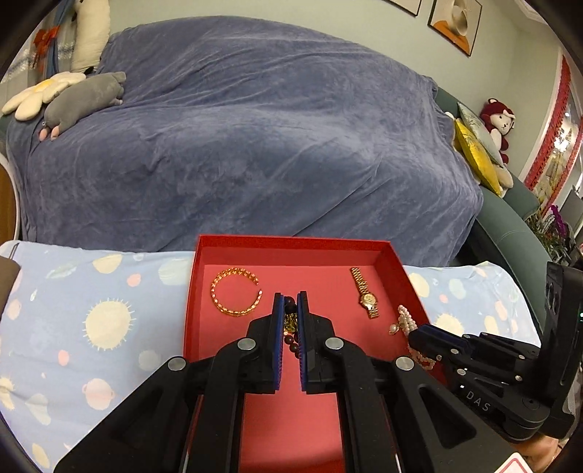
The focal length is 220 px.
> How far from the camera would you say the spot at pixel (169, 271) is?
Options: 1.087 metres | 0.509 metres | 0.239 metres | 0.112 metres
0.239 metres
> What depth does the camera see the spot at pixel (137, 325) at?
Options: 0.091 metres | 0.046 metres | 0.183 metres | 0.023 metres
0.183 metres
> What is the distance between the camera and the spot at pixel (433, 91)?
Options: 1.032 metres | 3.114 metres | 1.792 metres
1.032 metres
> What's the distance to the spot at pixel (400, 66) from the camera position?
Options: 9.535 metres | 4.408 metres | 2.038 metres | 0.942 metres
0.942 metres
> distance from camera to the spot at pixel (446, 128)?
Options: 1.012 metres | 1.548 metres | 0.433 metres | 0.662 metres
1.012 metres
